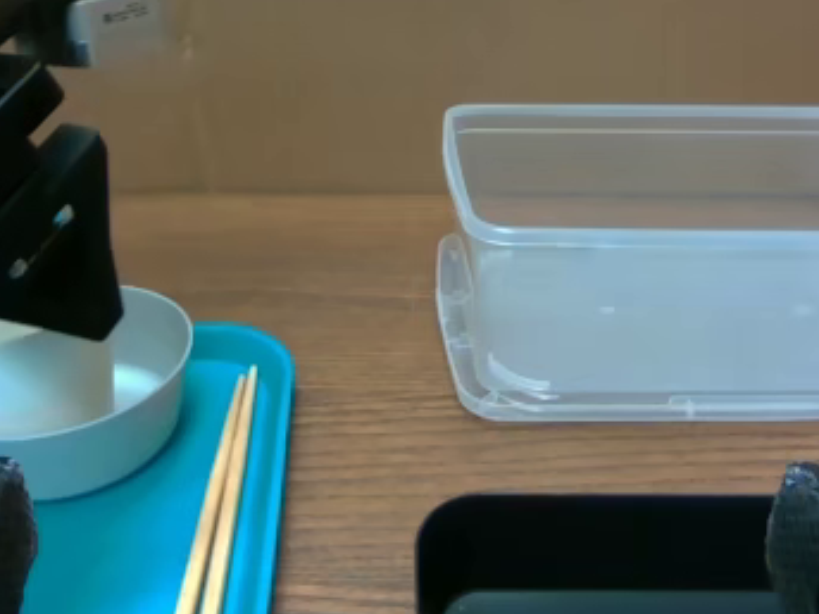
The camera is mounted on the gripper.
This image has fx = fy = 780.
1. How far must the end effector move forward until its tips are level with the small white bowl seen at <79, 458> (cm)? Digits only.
17.8
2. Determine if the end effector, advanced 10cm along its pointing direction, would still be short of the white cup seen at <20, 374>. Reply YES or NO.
YES
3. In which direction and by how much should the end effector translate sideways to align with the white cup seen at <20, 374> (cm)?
14.9 to the left
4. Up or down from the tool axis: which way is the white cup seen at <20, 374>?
down
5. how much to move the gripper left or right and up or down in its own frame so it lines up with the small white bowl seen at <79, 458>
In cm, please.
13.4 to the left / 15.4 down
